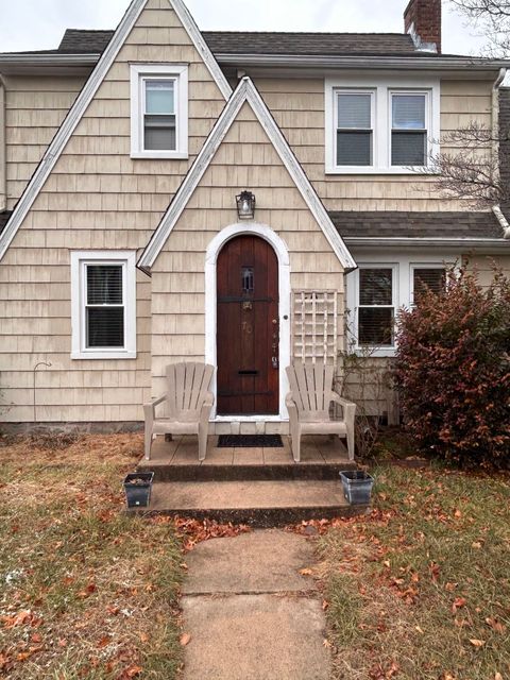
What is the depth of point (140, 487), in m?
3.918
